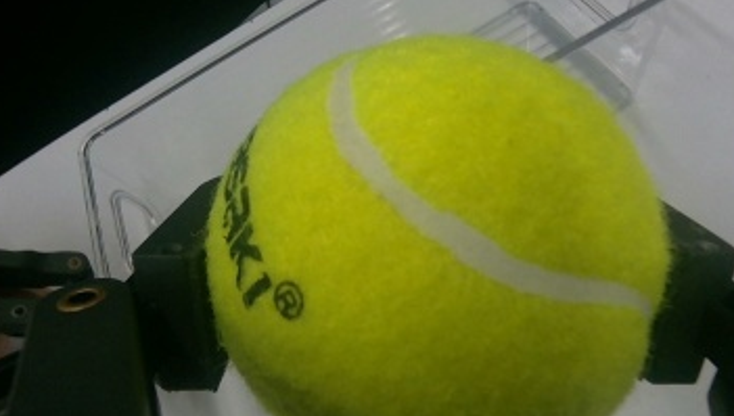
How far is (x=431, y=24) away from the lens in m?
0.28

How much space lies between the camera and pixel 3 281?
0.600ft

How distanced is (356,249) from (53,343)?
0.04 m

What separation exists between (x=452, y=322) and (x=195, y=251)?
44mm

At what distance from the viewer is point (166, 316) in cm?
7.6

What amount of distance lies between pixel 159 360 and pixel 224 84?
195 mm

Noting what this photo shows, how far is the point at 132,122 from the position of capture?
0.748 ft

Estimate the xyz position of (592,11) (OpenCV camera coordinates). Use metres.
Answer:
(0.126, -0.109, 0.248)

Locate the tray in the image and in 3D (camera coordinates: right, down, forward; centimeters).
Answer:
(270,63), at (-5.3, -8.0, 25.3)

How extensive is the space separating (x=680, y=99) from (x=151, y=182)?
0.29 m

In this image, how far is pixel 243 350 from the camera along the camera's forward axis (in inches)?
2.45

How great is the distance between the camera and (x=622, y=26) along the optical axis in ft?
0.55

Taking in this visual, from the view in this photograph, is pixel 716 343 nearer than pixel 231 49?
Yes

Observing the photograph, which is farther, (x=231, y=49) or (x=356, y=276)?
(x=231, y=49)

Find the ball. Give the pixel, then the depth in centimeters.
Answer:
(440,249), 5.3 centimeters

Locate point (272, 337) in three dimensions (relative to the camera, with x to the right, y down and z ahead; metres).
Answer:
(-0.012, 0.016, 0.058)

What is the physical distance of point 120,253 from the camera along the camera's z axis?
0.21 metres

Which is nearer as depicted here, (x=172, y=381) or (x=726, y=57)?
(x=172, y=381)

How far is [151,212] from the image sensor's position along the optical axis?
0.25 metres
